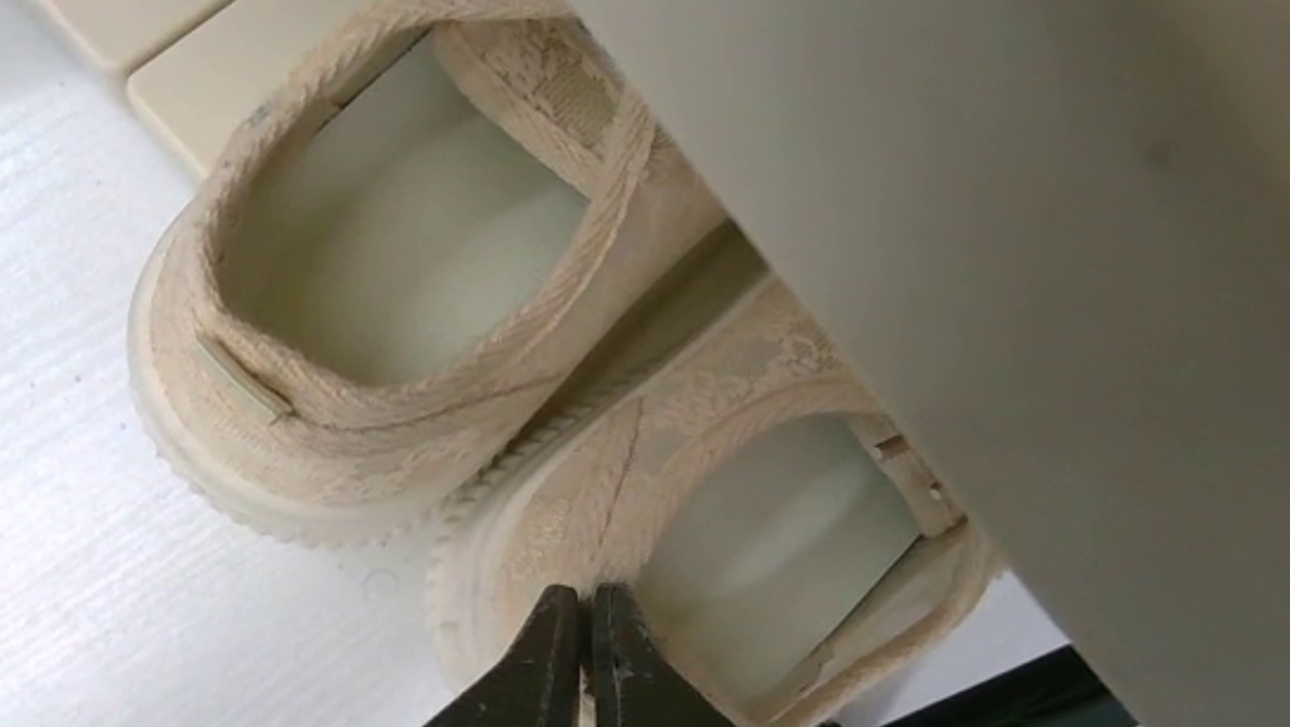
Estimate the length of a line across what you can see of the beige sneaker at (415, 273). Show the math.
True size: about 6.6 cm
Endpoints: (256, 114), (544, 402)
Size in the image = sqrt((544 - 256)^2 + (402 - 114)^2) = 407 px
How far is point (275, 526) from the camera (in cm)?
17.5
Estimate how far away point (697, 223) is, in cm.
17.2
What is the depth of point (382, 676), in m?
0.242
